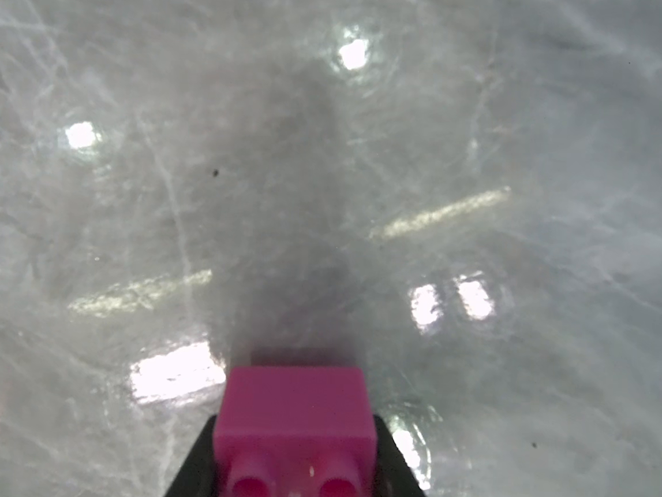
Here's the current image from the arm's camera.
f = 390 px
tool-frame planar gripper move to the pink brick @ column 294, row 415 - 1 millimetre to the left / 19 millimetres up.
